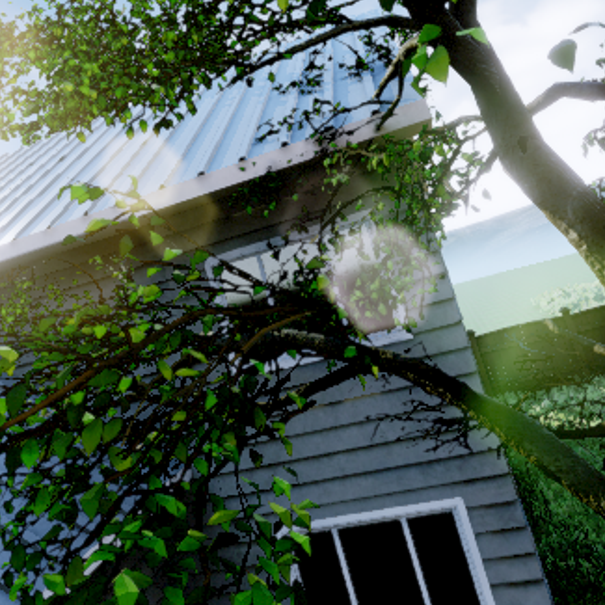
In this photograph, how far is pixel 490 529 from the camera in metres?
6.41

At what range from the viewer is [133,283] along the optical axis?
4880 millimetres

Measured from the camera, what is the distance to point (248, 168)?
595cm

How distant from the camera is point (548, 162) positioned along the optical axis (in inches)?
100

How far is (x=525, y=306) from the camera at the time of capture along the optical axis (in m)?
40.0

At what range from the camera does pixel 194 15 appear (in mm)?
3877

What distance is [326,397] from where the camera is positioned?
6.62 meters

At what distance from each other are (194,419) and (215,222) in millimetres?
5083

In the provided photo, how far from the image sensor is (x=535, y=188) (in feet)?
8.32

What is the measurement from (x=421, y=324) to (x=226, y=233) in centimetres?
232

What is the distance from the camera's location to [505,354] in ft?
61.6

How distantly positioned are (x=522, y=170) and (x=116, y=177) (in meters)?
5.75

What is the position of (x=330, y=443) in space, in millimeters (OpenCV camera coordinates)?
(253, 1440, 6668)

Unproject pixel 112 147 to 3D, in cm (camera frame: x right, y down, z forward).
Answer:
(-305, -249, 899)

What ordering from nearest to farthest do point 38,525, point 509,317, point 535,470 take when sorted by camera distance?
point 38,525
point 535,470
point 509,317

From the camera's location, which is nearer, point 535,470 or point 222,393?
point 222,393

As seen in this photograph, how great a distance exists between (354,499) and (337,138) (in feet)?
12.3

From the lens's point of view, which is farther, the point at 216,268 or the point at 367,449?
the point at 367,449

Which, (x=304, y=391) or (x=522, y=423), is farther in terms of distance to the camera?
(x=522, y=423)

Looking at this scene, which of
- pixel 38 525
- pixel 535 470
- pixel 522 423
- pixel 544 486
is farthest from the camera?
pixel 535 470

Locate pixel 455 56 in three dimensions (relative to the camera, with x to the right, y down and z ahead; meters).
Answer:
(0.66, -1.09, 2.57)

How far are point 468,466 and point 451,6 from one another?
4.86m

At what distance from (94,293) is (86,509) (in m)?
6.46
